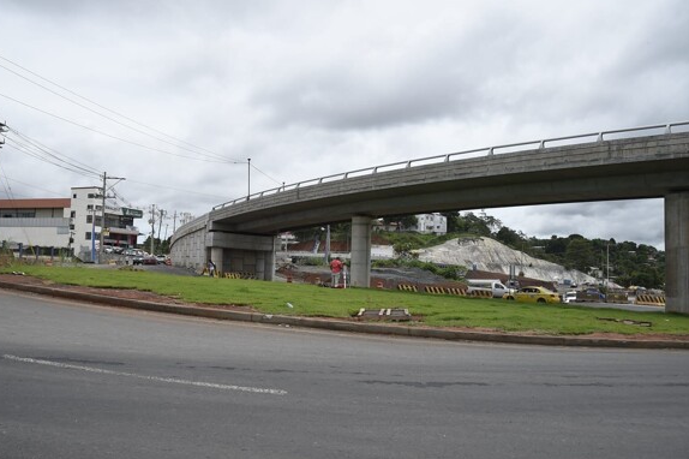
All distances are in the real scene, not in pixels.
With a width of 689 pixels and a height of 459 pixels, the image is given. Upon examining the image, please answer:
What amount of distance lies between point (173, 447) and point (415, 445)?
6.84ft

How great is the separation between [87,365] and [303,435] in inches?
153

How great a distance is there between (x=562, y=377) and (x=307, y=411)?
453 cm

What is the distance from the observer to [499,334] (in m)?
13.0

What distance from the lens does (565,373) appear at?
866 cm

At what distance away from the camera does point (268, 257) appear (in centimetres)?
5943

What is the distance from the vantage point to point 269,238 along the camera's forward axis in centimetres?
5862

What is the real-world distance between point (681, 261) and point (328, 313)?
18489 millimetres

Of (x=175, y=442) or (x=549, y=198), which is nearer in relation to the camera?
(x=175, y=442)

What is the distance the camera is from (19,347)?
27.0 feet

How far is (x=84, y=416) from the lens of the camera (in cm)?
515

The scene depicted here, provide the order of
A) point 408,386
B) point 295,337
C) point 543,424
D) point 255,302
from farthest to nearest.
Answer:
point 255,302 → point 295,337 → point 408,386 → point 543,424

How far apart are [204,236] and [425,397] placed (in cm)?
5178

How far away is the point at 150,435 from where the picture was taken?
472 centimetres

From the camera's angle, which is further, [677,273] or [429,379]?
[677,273]

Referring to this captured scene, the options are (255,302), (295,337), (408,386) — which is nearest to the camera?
(408,386)

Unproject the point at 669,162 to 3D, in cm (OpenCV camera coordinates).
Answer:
(1426, -292, 2363)

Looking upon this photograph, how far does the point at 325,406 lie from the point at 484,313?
12.3 metres

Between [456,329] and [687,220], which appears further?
[687,220]

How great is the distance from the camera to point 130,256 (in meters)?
69.3

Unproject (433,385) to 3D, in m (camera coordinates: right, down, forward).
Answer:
(1.21, 2.10, 7.27)

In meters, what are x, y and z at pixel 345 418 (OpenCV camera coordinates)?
(0.01, 1.93, 5.48)

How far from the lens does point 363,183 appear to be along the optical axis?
114 feet
